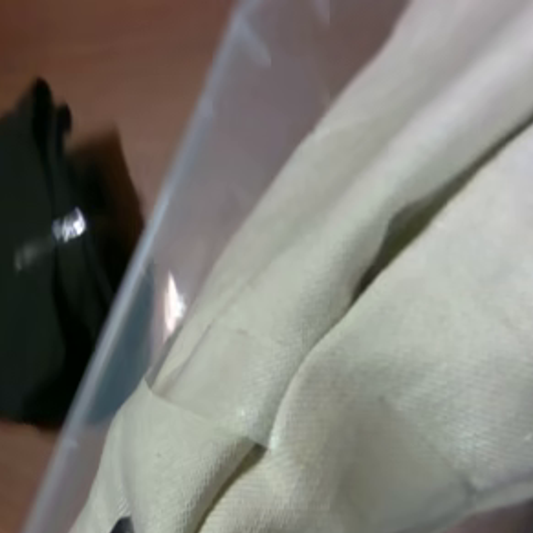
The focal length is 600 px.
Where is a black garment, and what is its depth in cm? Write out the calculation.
Pixel: (35, 273)
Opposite edges: (22, 97), (49, 422)
Size in pixels = sqrt((49 - 22)**2 + (422 - 97)**2) = 326 px
Real size ~ 25.2 cm
Depth = focal length * real size / size in pixels = 600 * 25.2 / 326 = 46.4 cm
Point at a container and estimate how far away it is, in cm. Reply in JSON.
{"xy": [299, 44], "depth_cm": 27.3}
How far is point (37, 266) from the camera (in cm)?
42.3
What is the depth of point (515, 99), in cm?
9.9
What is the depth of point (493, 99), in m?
0.099
